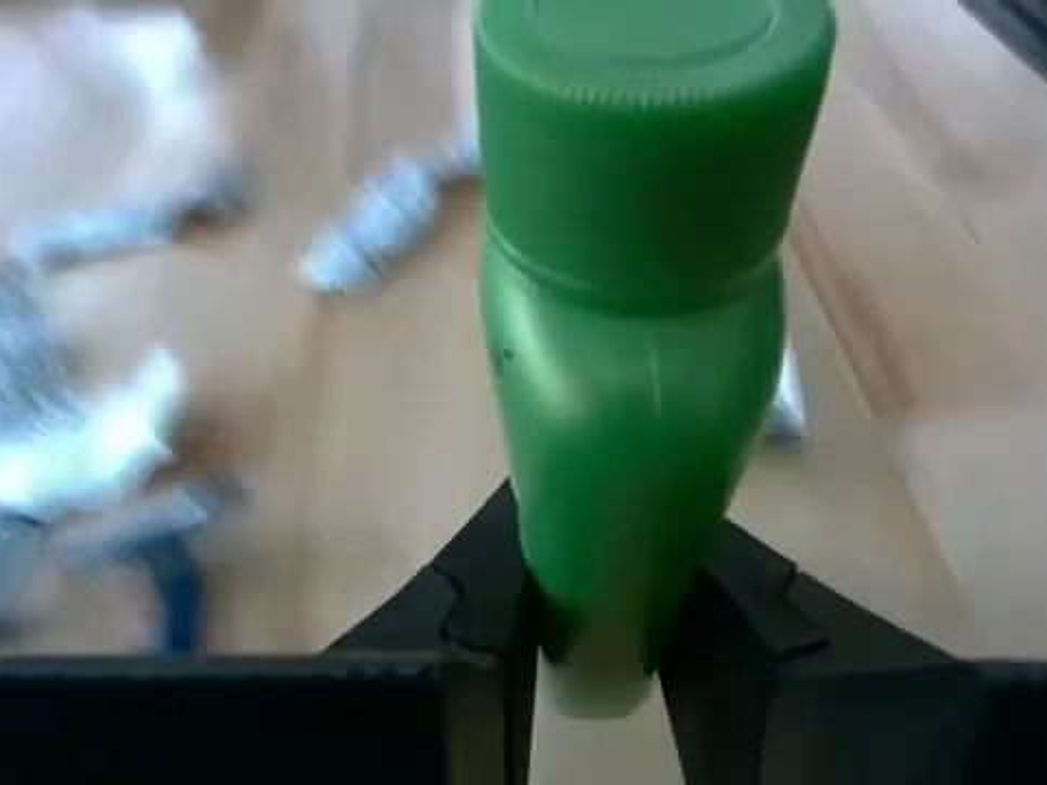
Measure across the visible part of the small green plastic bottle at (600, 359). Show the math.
Physical span ≈ 2.2 cm
Endpoints: (489, 359), (784, 359)
Apparent span = 784 − 489 = 295 px
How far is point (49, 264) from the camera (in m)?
0.240
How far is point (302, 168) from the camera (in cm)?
25.2
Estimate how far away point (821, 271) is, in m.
0.180
